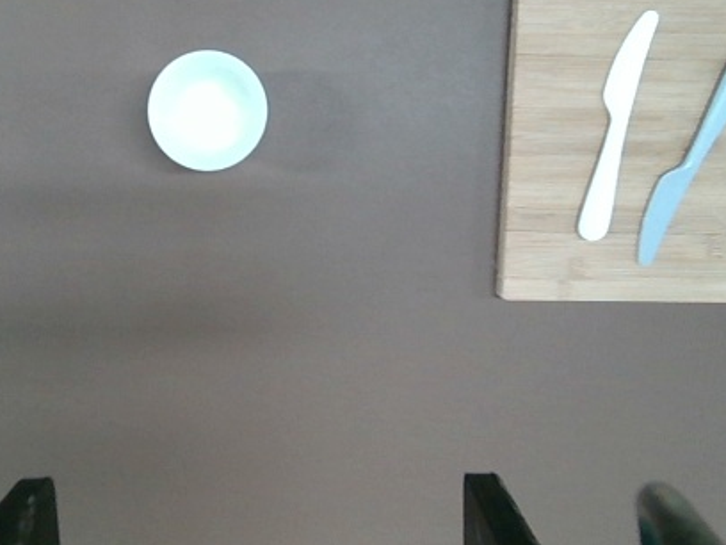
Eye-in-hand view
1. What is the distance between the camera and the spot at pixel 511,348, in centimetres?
56.7 cm
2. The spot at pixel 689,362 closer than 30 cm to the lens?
no
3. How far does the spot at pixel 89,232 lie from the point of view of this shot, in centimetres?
51.5 cm
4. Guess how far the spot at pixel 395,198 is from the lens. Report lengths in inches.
21.0 in
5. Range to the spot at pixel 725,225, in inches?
21.6 in
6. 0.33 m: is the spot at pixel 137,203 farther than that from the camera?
yes
